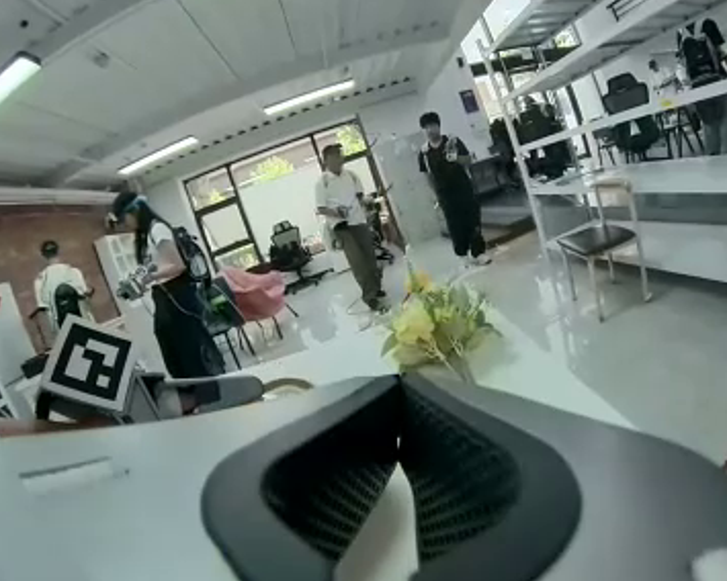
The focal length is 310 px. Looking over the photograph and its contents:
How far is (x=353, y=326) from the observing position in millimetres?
2908

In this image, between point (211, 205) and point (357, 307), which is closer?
point (357, 307)

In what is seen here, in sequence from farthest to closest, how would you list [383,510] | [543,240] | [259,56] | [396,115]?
[396,115], [259,56], [543,240], [383,510]

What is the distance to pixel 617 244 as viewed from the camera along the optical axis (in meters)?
1.229

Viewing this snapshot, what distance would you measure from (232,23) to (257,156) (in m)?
2.521

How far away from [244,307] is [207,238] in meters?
2.314

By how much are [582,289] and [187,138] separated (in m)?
4.381

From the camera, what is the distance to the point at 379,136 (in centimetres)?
431.9

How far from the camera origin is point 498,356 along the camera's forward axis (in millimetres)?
382

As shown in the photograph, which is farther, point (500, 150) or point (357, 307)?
point (500, 150)

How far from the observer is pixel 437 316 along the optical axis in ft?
1.286

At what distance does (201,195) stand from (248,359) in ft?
9.801

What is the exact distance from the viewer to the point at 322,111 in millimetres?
4216

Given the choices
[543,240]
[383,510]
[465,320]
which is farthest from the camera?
[543,240]

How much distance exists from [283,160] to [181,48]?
2475 mm

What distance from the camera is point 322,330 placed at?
304.7cm

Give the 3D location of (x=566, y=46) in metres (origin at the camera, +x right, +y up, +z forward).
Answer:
(4.216, 5.004, 4.340)

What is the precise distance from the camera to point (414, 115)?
4214 millimetres

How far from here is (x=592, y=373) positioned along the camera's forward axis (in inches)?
46.44

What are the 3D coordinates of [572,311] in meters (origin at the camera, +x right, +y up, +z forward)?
(1.223, -0.172, 1.614)

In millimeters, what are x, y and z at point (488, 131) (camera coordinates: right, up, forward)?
(2012, 2538, 4301)

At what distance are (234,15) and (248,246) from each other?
11.050ft
